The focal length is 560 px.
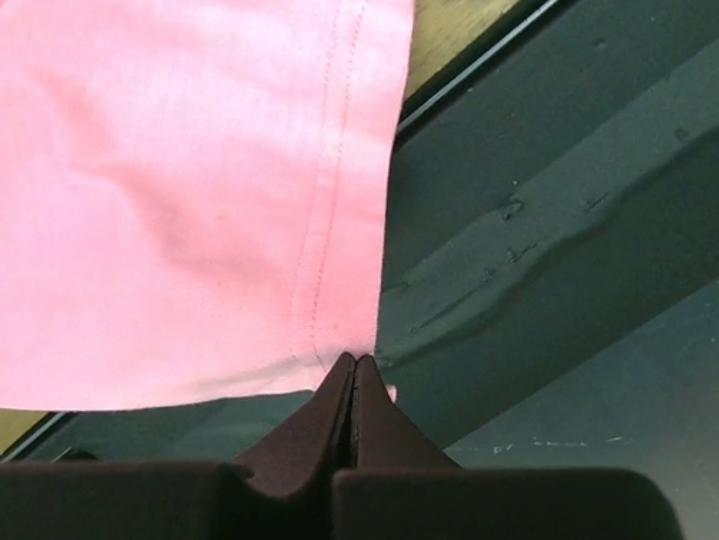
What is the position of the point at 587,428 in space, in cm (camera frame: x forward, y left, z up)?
(25.3, -10.6, -7.4)

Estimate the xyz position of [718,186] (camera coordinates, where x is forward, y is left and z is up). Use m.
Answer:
(0.198, -0.130, 0.030)

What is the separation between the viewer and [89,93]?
6.86 inches

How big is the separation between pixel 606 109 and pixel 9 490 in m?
0.194

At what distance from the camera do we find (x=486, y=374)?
0.771 ft

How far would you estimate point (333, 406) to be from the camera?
0.344 feet

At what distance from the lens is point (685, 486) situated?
277 mm

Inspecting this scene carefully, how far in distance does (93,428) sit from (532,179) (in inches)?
8.13

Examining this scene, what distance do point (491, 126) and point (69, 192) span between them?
140 millimetres

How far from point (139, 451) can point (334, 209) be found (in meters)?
0.148

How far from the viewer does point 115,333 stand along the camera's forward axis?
207mm

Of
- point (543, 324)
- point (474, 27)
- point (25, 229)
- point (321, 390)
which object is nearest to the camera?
point (321, 390)

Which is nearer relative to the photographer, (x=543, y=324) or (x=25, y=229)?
(x=25, y=229)

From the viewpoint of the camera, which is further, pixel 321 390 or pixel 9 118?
pixel 9 118

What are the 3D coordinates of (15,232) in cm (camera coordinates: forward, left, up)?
(19.3, 11.6, 1.2)

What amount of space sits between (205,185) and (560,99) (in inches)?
4.70

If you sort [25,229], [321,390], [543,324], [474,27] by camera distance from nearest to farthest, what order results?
[321,390] → [474,27] → [25,229] → [543,324]

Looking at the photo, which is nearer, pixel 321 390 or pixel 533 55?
pixel 321 390

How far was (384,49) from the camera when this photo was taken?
16.9 cm

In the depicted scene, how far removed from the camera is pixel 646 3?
170 millimetres

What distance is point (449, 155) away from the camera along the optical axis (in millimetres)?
190

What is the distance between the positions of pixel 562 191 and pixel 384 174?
0.066 m

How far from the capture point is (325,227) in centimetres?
18.9
